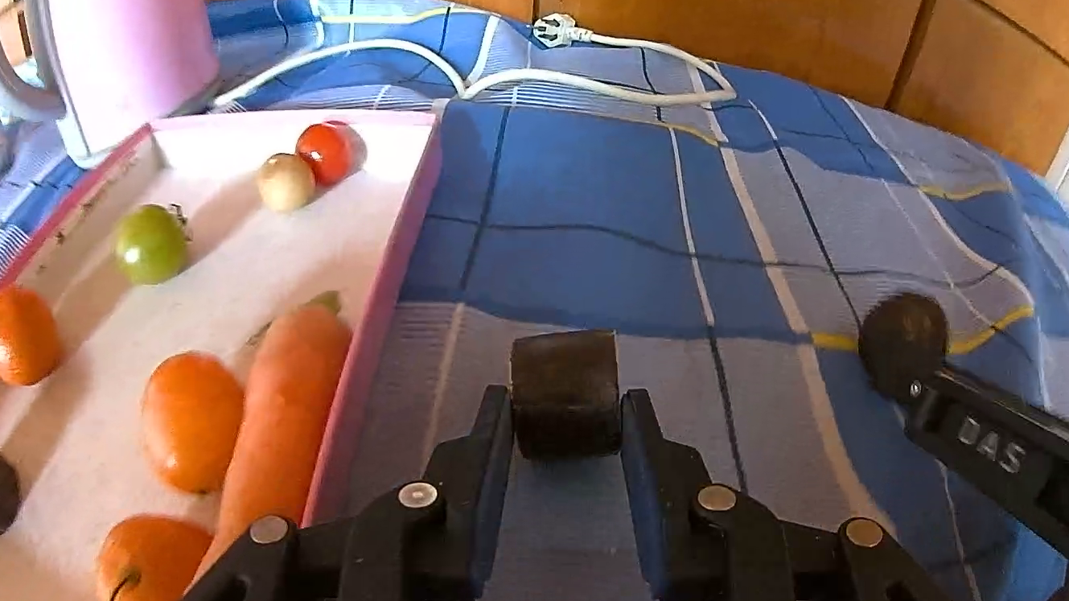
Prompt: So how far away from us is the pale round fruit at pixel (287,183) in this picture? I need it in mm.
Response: 185 mm

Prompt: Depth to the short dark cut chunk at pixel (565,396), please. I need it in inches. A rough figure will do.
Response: 5 in

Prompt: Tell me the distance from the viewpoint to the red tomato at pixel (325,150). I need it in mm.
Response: 201 mm

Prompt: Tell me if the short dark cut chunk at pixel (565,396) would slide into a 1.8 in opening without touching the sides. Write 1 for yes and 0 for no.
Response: 1

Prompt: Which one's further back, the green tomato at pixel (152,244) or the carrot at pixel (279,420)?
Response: The green tomato

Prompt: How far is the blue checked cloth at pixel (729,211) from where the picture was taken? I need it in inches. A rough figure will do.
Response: 9 in

